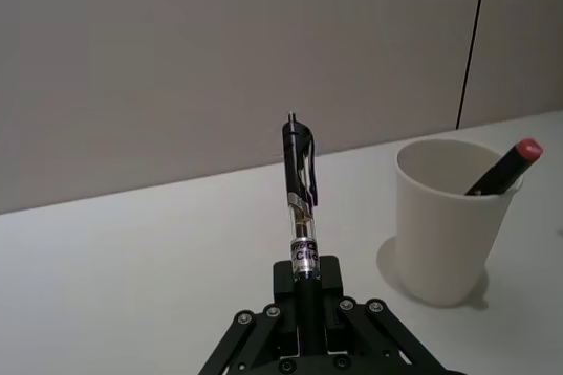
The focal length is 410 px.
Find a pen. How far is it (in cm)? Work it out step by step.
Pixel: (517, 160)
Edges: (481, 195), (537, 142)
Size in pixels = sqrt((537 - 481)**2 + (195 - 142)**2) = 77 px
Real size ~ 4.9 cm
Distance from the camera = focal length * real size / size in pixels = 410 * 4.9 / 77 = 26.1 cm
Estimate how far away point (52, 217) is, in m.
0.41
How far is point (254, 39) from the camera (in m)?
0.45
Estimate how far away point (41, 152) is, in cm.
41.8
